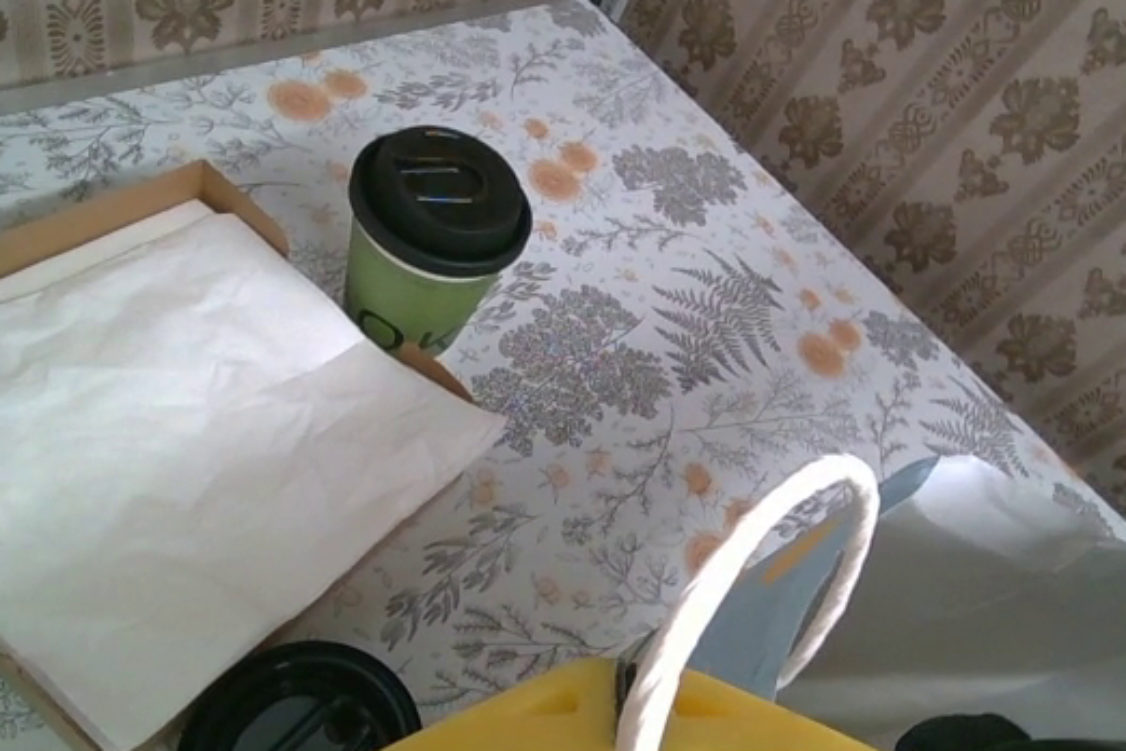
Query: Counting sideways only, which of the black lid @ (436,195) or the white bag handle sits farther from the right side of the frame?
Result: the black lid
Query: From the viewpoint of someone standing in front of the camera but facing away from the lens, on which side, right or left, does the white bag handle sit relative to the black lid?
Result: right
Query: If they were exactly equal in size, which would fill less of the frame: the white bag handle or the black lid?
Result: the black lid
Query: Suppose a cable pulls the black lid and the white bag handle toward the lens at the same speed. Does the black lid arrive first?
Result: no
Query: If the photo were rotated 90 degrees clockwise, which would be further right: the white bag handle or the black lid?
Result: the black lid
